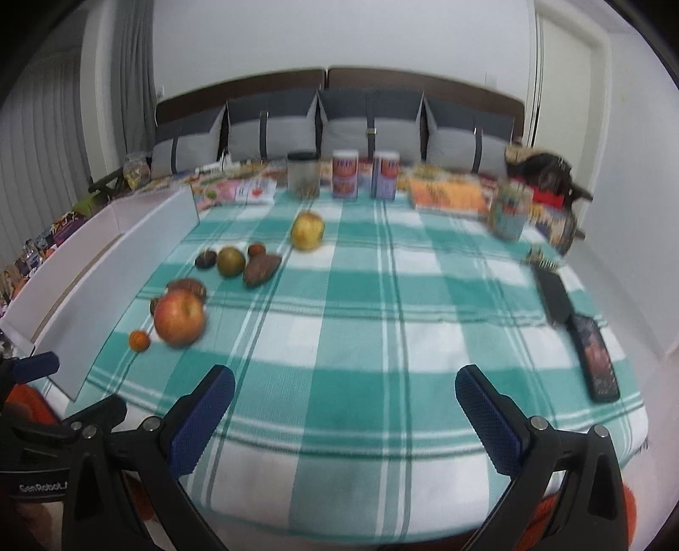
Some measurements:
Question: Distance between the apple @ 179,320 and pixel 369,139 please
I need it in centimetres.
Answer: Around 129.9cm

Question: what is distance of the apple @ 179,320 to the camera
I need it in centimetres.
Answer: Around 25.6cm

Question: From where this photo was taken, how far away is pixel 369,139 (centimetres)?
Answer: Around 120.0cm

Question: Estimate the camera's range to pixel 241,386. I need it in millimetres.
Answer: Around 251mm

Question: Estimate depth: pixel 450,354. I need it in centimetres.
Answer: Around 28.5cm

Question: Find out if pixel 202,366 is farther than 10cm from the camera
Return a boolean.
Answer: True

